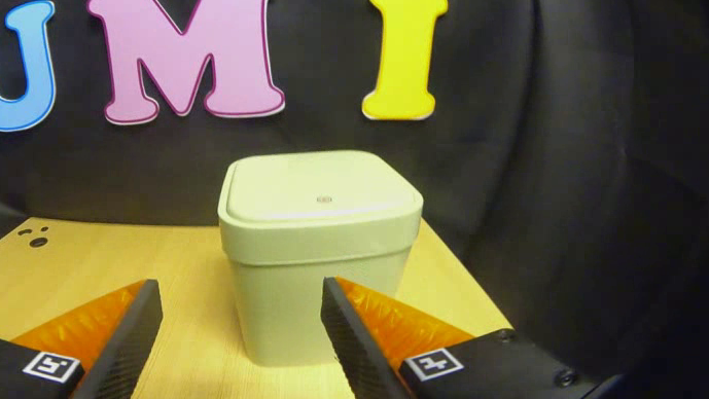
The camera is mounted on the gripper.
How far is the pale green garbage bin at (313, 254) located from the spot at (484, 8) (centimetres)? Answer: 66 cm
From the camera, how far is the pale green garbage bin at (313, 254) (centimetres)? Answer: 30 cm
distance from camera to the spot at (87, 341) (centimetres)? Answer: 7 cm
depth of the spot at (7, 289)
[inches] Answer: 15 in
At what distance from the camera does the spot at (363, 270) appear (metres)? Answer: 0.33 m
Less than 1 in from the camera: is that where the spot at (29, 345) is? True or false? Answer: False
